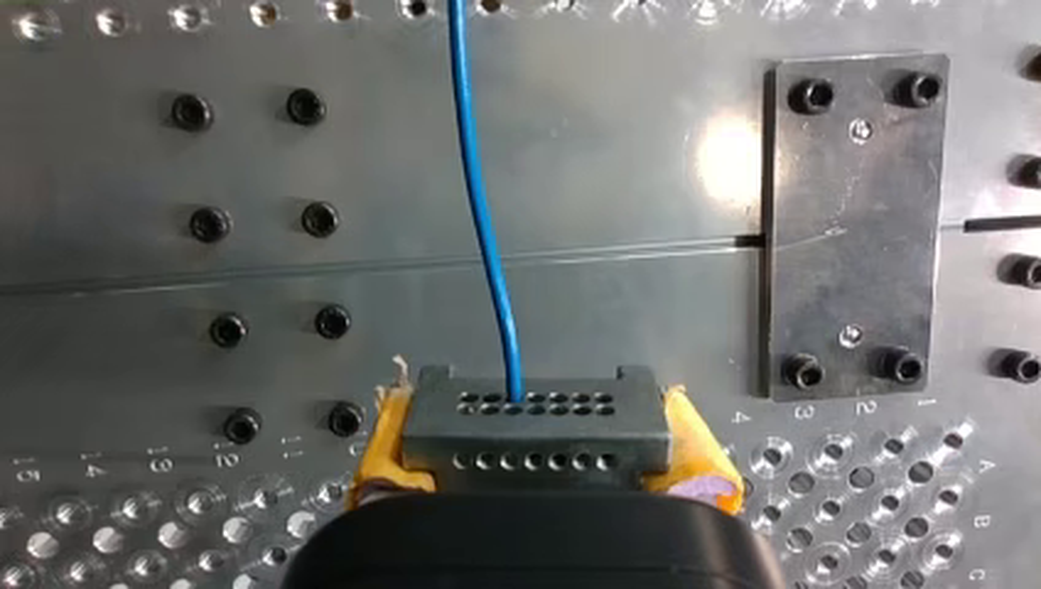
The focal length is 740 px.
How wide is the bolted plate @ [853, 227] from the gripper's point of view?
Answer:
about 0.051 m
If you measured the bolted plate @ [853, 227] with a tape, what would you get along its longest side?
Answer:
about 0.099 m
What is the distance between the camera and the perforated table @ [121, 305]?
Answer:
about 0.214 m
